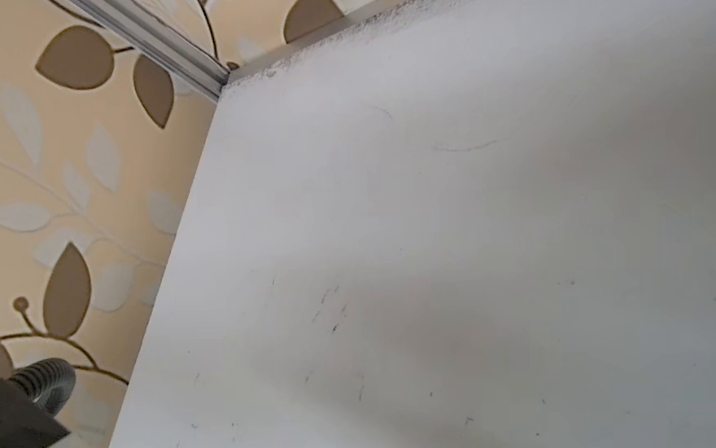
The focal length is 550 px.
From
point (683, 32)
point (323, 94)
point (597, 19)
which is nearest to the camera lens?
point (683, 32)

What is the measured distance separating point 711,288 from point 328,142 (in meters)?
0.313

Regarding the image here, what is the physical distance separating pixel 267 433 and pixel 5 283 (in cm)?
38.3

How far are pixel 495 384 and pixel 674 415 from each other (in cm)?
8.2

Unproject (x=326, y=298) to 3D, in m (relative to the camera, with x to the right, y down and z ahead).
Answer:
(-0.027, 0.056, 0.433)

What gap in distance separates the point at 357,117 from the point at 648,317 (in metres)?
0.281

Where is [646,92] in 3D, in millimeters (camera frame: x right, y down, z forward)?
(145, -61, 338)

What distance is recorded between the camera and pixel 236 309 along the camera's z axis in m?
0.507

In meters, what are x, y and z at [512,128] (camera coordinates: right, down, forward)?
(0.091, -0.053, 0.384)

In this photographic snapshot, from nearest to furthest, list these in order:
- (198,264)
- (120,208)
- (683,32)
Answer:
(683,32), (198,264), (120,208)

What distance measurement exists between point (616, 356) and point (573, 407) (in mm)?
30

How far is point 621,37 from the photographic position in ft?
1.185

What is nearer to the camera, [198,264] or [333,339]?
[333,339]

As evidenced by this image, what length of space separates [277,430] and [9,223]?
0.412 metres

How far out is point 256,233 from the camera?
532mm

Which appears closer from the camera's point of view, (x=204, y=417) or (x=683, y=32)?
(x=683, y=32)

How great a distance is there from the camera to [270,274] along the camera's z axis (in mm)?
494

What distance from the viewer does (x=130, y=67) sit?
2.289 ft

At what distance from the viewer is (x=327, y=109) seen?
1.748 ft

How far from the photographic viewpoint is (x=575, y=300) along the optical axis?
0.311 m

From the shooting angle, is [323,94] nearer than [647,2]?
No

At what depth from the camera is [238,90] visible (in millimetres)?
679

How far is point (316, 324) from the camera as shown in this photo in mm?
428
